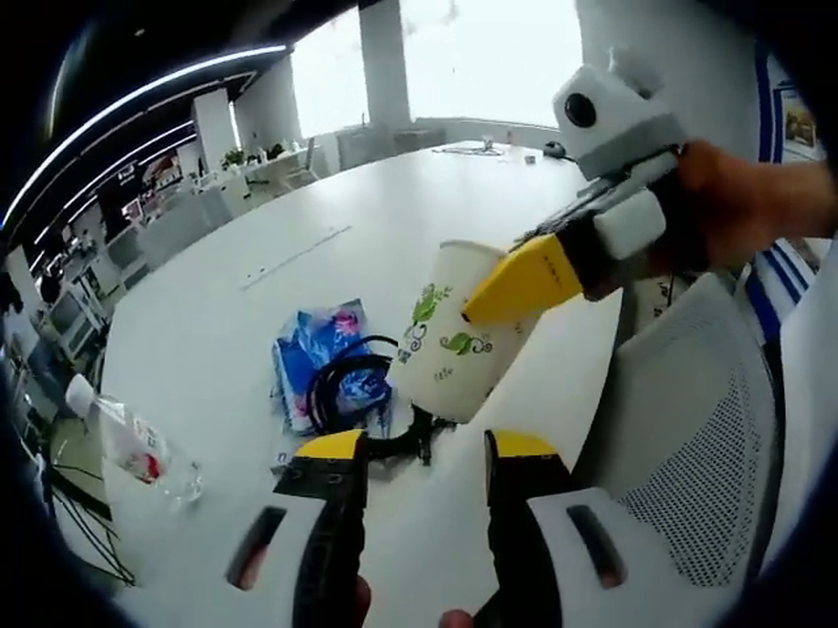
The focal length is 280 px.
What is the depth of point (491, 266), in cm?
12.0
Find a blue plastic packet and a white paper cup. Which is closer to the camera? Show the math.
Blue plastic packet: at (316, 334), depth ≈ 30.0 cm
White paper cup: at (449, 363), depth ≈ 12.3 cm
Comparison: 12.3 < 30.0
Answer: white paper cup
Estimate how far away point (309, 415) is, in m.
0.21
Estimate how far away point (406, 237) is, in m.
0.54
